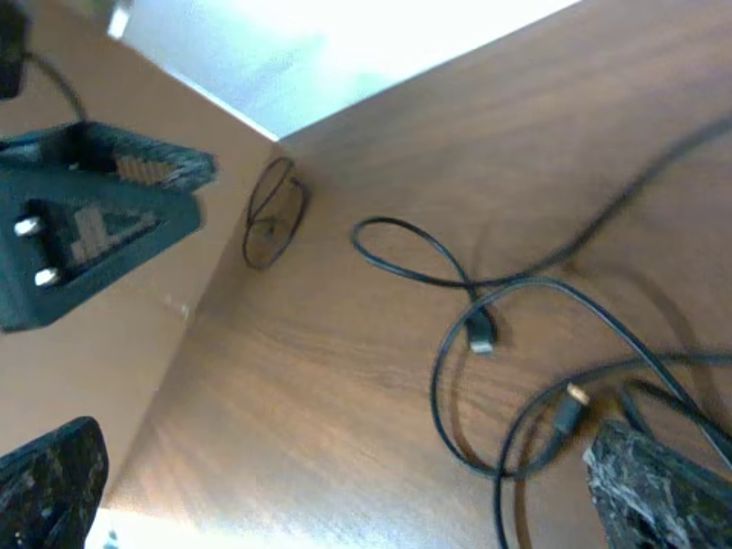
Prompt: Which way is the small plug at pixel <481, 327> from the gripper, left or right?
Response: right

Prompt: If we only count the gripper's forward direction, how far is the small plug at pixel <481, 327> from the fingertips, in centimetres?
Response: around 26 centimetres

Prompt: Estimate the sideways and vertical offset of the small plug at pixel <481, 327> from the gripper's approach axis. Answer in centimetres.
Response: 10 centimetres right, then 13 centimetres down

